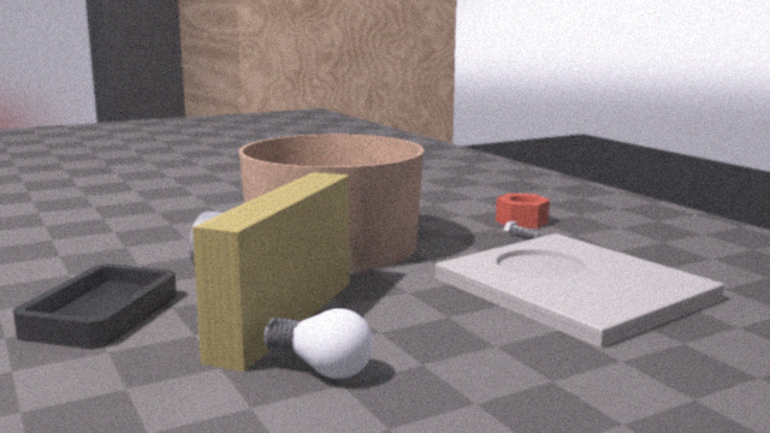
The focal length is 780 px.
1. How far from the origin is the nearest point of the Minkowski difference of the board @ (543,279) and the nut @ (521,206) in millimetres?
Approximately 41 mm.
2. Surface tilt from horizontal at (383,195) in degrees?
Approximately 87 degrees.
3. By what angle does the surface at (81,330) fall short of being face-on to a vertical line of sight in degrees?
Approximately 90 degrees.
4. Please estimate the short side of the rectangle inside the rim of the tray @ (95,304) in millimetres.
Approximately 38 mm.
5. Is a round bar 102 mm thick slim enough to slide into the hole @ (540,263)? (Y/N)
N.
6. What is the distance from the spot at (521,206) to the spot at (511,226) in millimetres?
Approximately 24 mm.
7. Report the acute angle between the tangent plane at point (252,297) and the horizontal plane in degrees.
Approximately 90 degrees.
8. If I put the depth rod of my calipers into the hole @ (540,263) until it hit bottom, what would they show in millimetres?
Approximately 3 mm.
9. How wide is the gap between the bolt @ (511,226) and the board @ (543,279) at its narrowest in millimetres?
Approximately 11 mm.
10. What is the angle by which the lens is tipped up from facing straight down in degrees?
Approximately 75 degrees.
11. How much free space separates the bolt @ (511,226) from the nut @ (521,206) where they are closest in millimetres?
Approximately 14 mm.
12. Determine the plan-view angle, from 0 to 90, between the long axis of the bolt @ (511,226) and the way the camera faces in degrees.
Approximately 41 degrees.
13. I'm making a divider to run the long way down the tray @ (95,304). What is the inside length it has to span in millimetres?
Approximately 63 mm.
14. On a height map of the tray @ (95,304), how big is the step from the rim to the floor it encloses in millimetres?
Approximately 8 mm.
